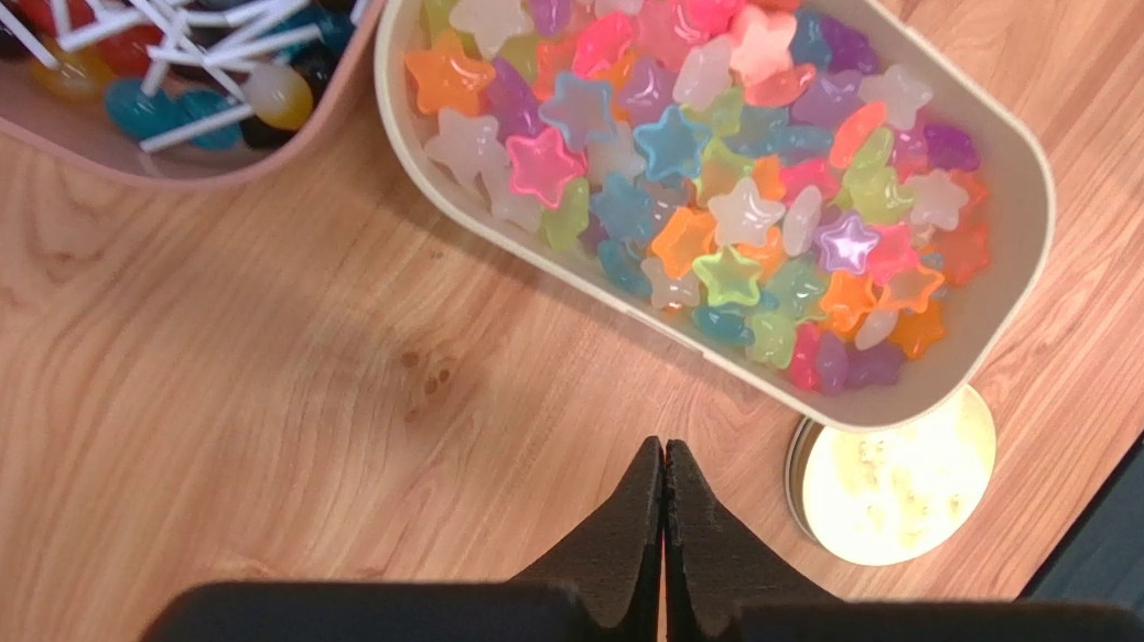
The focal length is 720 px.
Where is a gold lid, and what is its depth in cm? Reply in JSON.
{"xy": [886, 486], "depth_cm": 27.0}
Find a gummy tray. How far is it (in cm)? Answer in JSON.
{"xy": [872, 409], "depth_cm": 23.4}
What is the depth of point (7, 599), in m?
0.217
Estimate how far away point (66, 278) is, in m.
0.194
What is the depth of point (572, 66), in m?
0.190
